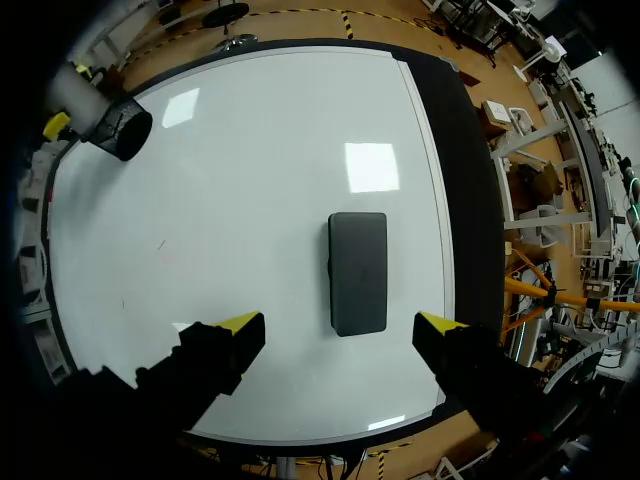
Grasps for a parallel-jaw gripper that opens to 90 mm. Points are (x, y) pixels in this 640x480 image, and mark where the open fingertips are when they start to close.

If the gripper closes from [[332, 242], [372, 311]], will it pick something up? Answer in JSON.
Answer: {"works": false, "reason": "too_narrow"}

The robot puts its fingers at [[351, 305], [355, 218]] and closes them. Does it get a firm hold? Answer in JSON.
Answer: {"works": false, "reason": "too_narrow"}

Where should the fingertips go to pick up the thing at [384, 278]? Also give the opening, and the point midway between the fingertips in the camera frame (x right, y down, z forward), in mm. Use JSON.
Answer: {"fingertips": [[312, 282], [392, 273]], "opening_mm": 82, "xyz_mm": [19, 37, 204]}

